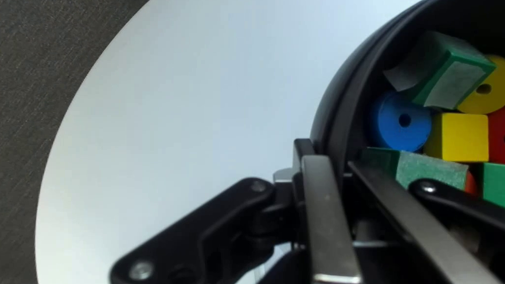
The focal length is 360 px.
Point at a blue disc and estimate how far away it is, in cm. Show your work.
Location: (400, 119)
Opposite edges: (370, 117), (431, 126)
Span in pixels = √((431 − 370)² + (126 − 117)²) = 62 px
Physical span ≈ 3.2 cm
Distance from the camera = focal length × physical span / span in pixels = 360 × 3.2 / 62 = 18.6 cm
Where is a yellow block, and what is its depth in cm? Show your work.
Location: (457, 143)
Opposite edges: (456, 113), (456, 161)
Span in pixels = 161 − 113 = 48 px
Physical span ≈ 2.4 cm
Distance from the camera = focal length × physical span / span in pixels = 360 × 2.4 / 48 = 18.0 cm
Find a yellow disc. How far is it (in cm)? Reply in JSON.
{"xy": [489, 98], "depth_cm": 18.6}
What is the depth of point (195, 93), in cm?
42.3
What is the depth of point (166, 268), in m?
0.08
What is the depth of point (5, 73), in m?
1.12
